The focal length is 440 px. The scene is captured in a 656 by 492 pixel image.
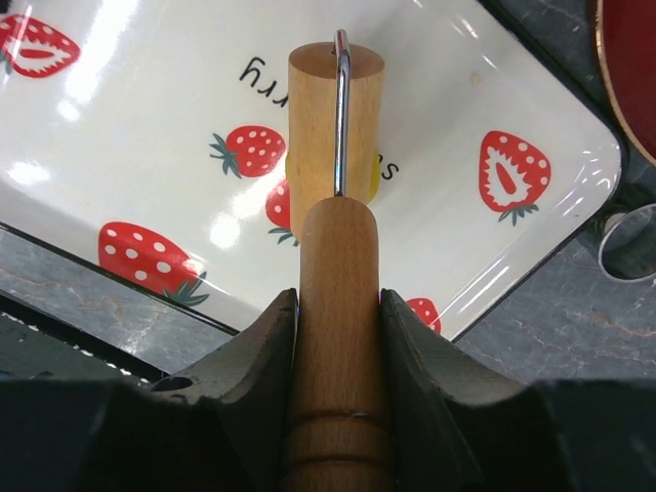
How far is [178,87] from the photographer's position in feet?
0.809

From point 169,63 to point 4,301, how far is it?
22.0cm

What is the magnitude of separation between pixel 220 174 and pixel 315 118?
113mm

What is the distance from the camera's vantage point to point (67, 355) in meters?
0.352

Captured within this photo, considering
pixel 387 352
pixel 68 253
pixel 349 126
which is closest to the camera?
pixel 387 352

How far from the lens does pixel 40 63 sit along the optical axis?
0.782 feet

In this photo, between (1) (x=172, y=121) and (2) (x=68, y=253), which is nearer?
(1) (x=172, y=121)

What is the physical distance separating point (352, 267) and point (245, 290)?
0.656ft

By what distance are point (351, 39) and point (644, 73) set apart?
6.91 inches

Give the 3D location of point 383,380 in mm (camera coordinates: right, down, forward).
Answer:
(15, 35, 115)

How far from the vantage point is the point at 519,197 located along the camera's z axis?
29.1cm

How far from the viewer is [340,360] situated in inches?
4.43

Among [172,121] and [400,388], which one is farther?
[172,121]

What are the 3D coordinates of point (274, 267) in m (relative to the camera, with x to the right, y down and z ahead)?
(-0.037, 0.015, 0.313)

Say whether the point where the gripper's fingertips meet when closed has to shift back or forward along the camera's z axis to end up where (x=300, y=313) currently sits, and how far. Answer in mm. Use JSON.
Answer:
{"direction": "back", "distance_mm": 19}

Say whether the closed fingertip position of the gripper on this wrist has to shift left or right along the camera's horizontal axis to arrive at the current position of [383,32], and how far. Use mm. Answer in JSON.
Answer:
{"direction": "right", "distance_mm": 26}

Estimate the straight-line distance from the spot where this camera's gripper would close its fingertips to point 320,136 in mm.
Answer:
72

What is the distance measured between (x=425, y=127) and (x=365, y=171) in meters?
0.082

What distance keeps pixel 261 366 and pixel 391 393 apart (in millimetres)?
32

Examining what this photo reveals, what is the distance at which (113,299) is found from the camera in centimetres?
32.8

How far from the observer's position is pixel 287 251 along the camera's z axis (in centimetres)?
30.6

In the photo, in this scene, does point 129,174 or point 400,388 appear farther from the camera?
point 129,174

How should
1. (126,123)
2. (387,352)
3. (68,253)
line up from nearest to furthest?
(387,352)
(126,123)
(68,253)

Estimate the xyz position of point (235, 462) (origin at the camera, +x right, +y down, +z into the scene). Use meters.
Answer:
(-0.012, 0.029, 0.060)

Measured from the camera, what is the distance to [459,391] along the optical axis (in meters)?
0.067

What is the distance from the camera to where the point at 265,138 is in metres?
0.264

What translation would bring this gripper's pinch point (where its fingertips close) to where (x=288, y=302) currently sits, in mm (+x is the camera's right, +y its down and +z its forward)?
(-16, -1, -22)
